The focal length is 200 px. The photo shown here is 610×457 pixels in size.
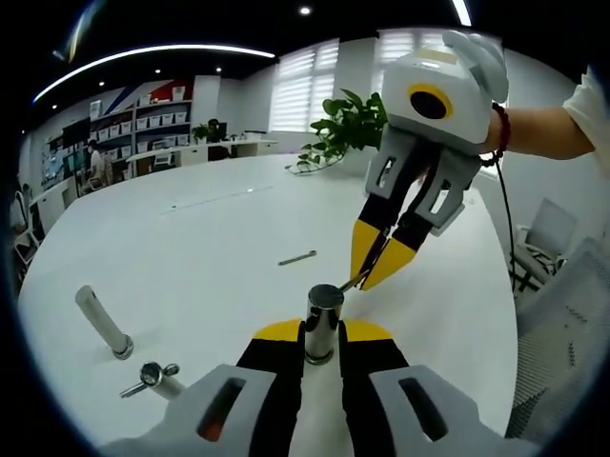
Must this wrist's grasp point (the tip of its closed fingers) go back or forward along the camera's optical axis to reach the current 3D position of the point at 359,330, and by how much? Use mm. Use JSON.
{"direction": "back", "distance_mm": 24}

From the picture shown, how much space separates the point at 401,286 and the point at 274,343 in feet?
0.580

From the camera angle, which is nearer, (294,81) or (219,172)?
(219,172)

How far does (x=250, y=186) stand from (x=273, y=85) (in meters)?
4.356

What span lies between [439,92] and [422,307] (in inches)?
7.60

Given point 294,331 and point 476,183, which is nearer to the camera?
point 294,331

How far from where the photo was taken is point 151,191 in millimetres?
428

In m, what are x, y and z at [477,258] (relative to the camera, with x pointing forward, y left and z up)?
(0.282, -0.290, -0.048)

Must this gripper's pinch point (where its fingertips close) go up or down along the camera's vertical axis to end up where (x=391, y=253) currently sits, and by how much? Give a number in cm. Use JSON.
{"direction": "up", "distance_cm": 4.4}

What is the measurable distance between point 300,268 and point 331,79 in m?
3.427

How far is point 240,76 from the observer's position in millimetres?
4045

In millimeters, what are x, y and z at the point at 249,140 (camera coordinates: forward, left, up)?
(3039, 1190, 1566)

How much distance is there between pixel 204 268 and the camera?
20.3 centimetres

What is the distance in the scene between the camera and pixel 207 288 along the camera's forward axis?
17.6 cm

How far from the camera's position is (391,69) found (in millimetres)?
80

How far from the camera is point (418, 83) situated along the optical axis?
74 mm

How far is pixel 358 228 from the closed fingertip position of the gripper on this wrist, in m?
0.071

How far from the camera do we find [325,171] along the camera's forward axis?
773 mm

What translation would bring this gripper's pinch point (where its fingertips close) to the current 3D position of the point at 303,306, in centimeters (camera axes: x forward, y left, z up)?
(6.1, 1.8, -1.0)

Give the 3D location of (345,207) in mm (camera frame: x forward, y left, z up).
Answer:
(426, -57, 54)

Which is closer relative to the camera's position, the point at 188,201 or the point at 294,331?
the point at 294,331

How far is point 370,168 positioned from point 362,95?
112.00 inches

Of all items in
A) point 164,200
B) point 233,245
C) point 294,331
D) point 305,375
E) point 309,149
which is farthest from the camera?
point 309,149

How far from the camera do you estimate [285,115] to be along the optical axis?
344.7 cm

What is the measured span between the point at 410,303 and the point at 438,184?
0.129 meters

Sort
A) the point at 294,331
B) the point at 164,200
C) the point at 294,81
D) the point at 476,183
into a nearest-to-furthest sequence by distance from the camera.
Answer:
the point at 294,331 → the point at 164,200 → the point at 476,183 → the point at 294,81

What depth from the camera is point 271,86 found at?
3500 mm
